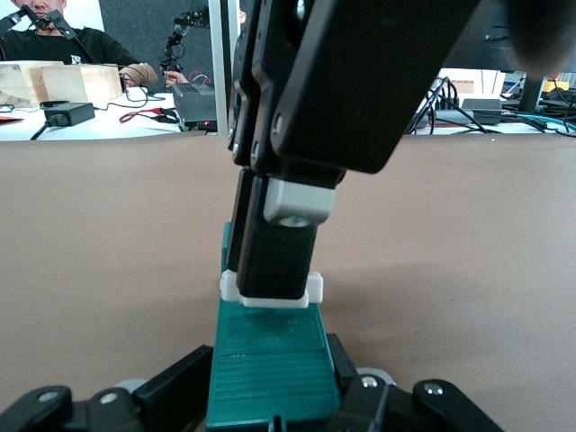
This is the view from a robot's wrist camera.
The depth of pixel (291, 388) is 0.11 m.
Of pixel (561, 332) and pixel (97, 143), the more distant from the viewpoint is pixel (97, 143).
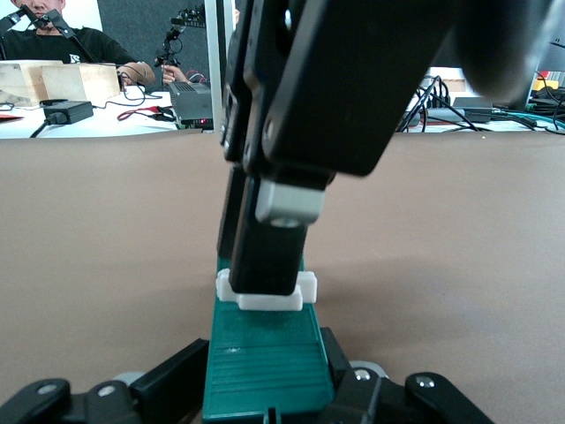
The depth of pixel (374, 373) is 0.12 m.
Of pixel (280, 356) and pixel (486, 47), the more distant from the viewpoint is pixel (280, 356).
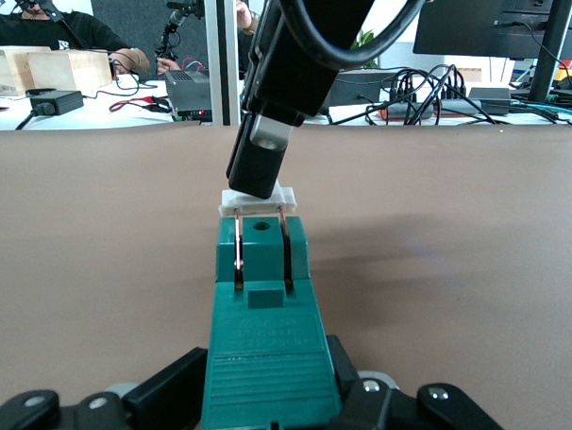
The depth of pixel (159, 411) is 0.10 m.
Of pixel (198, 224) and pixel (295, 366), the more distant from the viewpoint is pixel (198, 224).
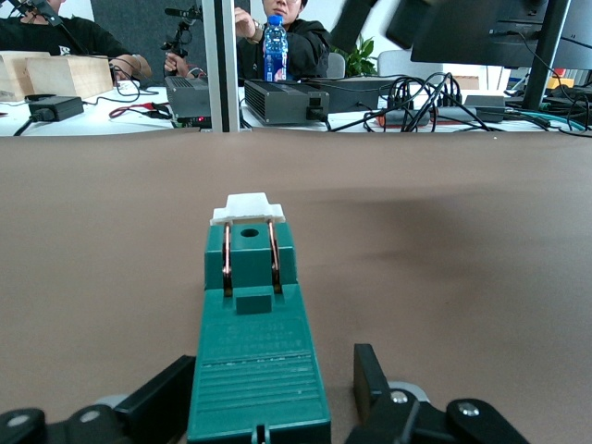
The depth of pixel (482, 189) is 0.37 m.
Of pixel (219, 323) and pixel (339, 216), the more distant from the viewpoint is pixel (339, 216).
